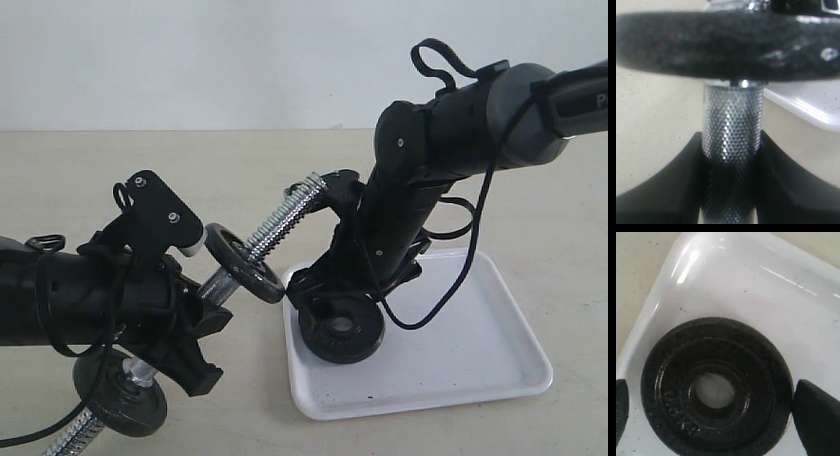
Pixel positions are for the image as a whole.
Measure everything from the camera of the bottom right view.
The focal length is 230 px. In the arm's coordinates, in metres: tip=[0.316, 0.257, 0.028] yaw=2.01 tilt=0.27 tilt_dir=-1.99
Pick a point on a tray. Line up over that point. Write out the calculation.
Tray: at (752, 292)
Going straight down, the gripper lands at: (716, 386)
Error right in the image ≈ 0.017 m
Error up in the image ≈ 0.054 m
Image right, in the arm's axes = (cos(yaw), sin(yaw)) = (cos(2.01), sin(2.01)) = (-0.425, 0.905)
Image up, in the arm's axes = (-sin(yaw), cos(yaw)) = (-0.905, -0.425)
Move = error right · image right + error up · image up = 0.017 · (-0.425, 0.905) + 0.054 · (-0.905, -0.425) = (-0.056, -0.008) m
Target = tip + move = (0.316, 0.257) + (-0.056, -0.008) = (0.260, 0.249) m
Distance to move = √((-0.056)² + (-0.008)²) = 0.057 m
Lined up to begin with (within 0.02 m)? 0.057 ≥ 0.02, so no
